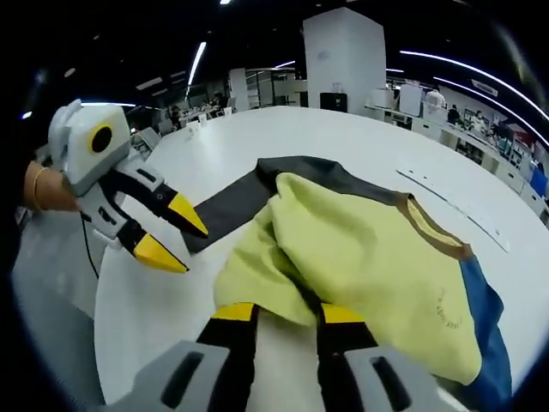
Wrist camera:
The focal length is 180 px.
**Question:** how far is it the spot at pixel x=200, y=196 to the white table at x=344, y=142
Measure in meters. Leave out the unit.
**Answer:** 0.404

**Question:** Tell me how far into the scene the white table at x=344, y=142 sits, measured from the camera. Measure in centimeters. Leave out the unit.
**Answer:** 46.0

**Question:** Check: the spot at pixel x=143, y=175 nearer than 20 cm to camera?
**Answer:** yep

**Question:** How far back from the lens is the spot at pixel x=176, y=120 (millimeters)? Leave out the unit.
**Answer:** 4286

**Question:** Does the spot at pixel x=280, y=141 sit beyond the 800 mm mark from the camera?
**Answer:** nope

